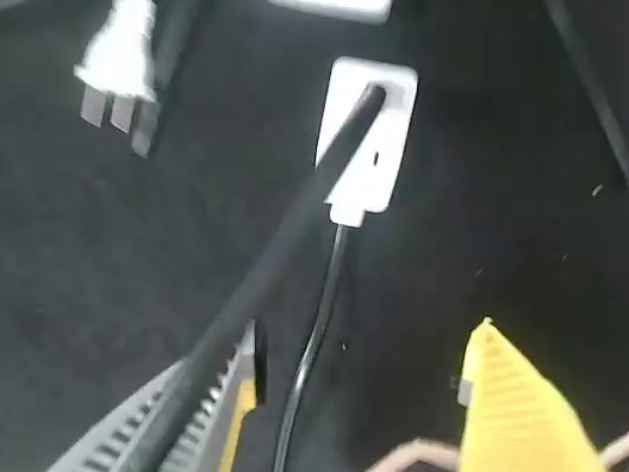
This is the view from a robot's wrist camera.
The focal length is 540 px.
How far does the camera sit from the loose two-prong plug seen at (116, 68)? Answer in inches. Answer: 7.9 inches
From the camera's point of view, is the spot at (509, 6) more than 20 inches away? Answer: Nope
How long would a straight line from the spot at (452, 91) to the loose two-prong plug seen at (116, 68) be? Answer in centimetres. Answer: 12.6 centimetres
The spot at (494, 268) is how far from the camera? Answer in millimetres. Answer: 215 millimetres
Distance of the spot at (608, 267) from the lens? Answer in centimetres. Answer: 21.3 centimetres
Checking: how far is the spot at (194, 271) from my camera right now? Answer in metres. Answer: 0.221 metres
